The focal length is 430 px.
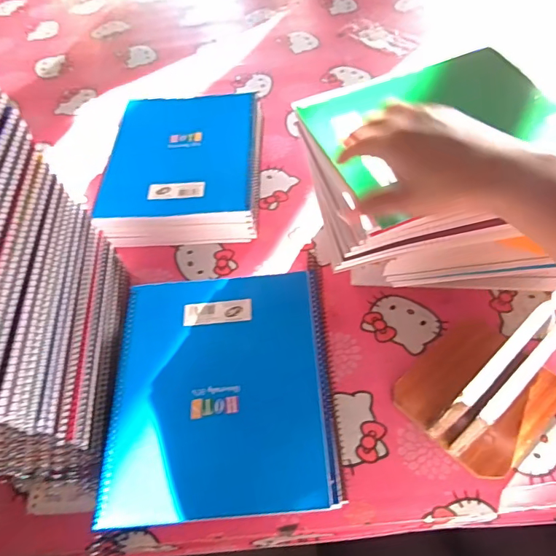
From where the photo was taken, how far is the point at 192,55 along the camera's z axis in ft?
2.963

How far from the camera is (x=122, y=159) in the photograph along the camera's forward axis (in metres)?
0.635

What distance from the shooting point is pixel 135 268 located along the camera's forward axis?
1.926 ft

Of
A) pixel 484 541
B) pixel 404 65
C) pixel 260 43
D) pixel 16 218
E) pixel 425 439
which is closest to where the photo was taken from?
pixel 16 218

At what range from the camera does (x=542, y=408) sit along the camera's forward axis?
427 millimetres

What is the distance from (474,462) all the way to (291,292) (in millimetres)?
254

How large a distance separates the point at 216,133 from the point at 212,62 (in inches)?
12.17

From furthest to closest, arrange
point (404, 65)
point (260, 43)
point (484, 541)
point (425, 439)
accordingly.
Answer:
point (260, 43) > point (404, 65) > point (484, 541) > point (425, 439)

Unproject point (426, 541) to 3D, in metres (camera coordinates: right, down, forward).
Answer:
(0.185, 0.327, 0.497)

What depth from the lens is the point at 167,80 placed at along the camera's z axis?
2.836 feet

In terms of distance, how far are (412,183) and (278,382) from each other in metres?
0.225

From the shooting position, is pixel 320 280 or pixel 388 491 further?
pixel 320 280

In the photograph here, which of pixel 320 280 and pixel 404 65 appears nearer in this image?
pixel 320 280

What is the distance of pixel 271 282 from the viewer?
1.612 feet

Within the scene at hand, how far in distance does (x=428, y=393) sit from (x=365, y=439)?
0.087m

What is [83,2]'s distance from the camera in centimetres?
105.6

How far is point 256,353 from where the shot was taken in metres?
0.441

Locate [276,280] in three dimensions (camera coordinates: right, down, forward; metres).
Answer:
(0.000, 0.006, 0.491)

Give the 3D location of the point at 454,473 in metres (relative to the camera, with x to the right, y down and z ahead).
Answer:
(0.176, 0.195, 0.405)

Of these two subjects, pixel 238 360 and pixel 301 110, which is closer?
pixel 238 360

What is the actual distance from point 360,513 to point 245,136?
50.3 centimetres

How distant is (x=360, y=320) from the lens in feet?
1.694

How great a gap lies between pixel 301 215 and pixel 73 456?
1.330 feet
